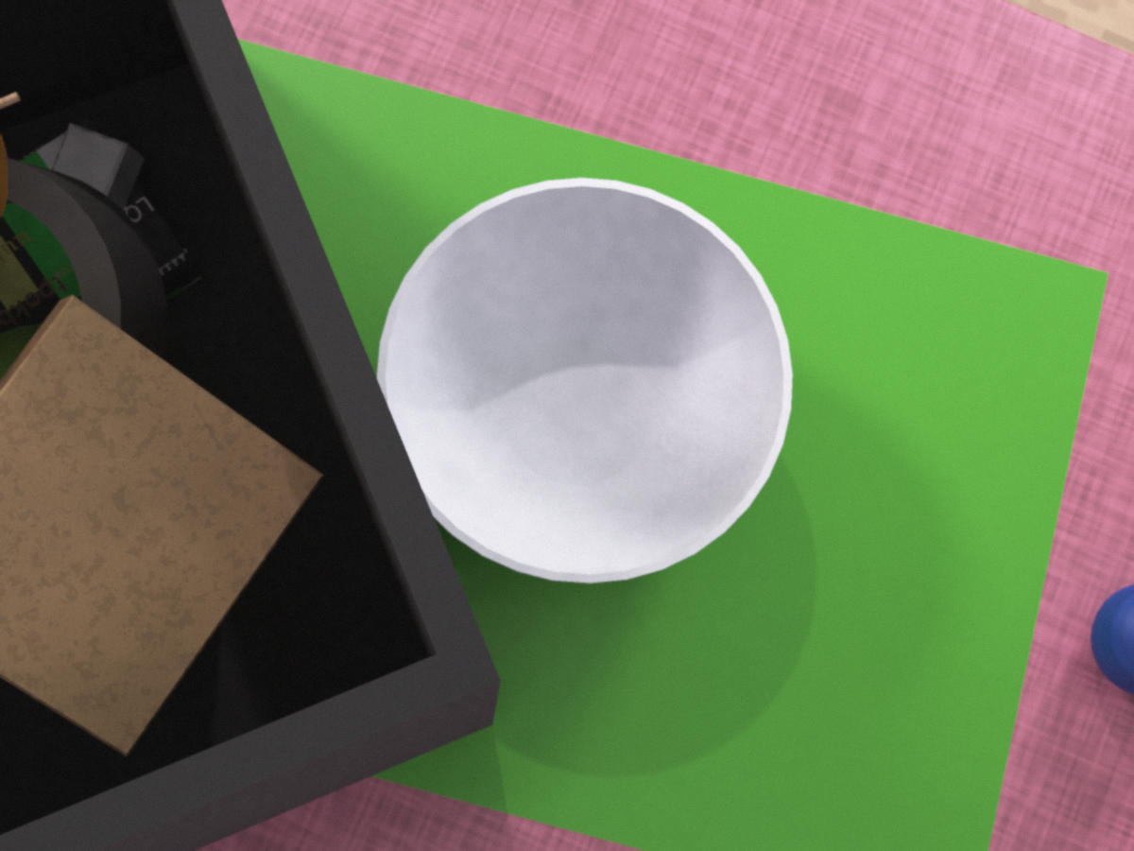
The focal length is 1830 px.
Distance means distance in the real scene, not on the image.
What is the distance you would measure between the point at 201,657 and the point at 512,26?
0.918ft

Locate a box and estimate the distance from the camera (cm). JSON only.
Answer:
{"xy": [124, 521], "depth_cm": 52.7}

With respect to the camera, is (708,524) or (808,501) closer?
(708,524)

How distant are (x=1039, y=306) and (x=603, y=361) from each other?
176 mm

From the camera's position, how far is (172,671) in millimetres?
533

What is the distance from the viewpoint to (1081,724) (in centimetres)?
69.5

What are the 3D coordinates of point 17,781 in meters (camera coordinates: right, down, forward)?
(-0.200, 0.130, 0.669)

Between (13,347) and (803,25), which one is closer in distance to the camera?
(13,347)

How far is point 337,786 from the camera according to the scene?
2.124 ft

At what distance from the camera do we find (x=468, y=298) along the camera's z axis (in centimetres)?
69.4

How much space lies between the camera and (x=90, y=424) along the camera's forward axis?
523mm

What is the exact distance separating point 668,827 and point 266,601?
17.2cm

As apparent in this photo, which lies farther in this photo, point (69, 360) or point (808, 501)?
point (808, 501)

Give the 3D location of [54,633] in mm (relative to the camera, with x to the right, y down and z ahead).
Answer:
(-146, 59, 521)

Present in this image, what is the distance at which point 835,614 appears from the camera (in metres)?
0.70

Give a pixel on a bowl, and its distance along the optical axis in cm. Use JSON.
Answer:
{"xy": [586, 379], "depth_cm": 71.0}

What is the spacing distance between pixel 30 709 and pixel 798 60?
15.47 inches

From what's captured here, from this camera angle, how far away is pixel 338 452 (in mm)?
700

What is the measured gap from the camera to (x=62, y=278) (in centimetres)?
67.9
